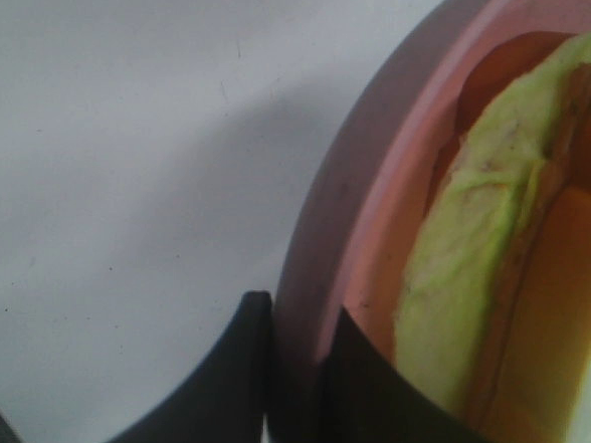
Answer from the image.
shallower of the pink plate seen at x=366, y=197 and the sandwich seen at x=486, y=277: The pink plate
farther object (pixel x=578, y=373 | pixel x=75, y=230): Pixel x=75, y=230
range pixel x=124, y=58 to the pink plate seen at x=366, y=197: 7.5 in
